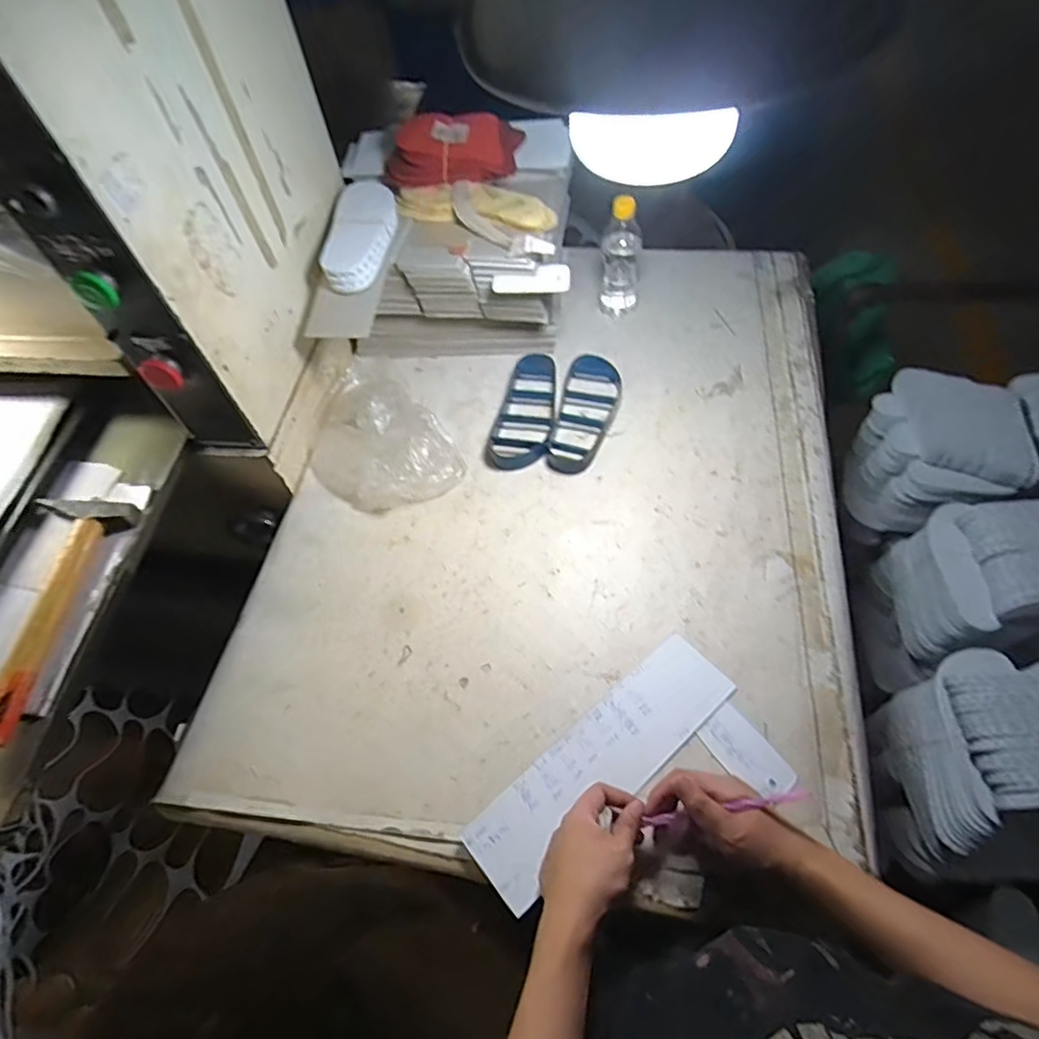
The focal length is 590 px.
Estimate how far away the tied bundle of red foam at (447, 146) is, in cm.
87.2
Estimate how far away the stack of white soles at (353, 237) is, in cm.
84.8
